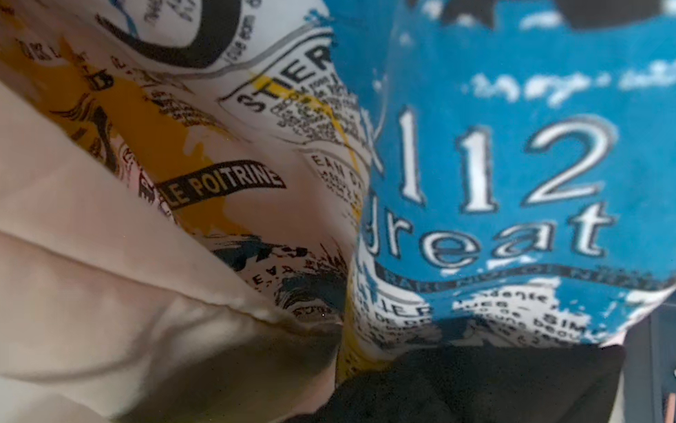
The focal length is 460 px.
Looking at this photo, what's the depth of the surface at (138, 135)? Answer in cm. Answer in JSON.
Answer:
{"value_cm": 25.6}
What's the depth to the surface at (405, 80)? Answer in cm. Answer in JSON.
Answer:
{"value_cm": 7.4}
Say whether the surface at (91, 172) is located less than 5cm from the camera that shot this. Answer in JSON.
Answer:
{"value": false}
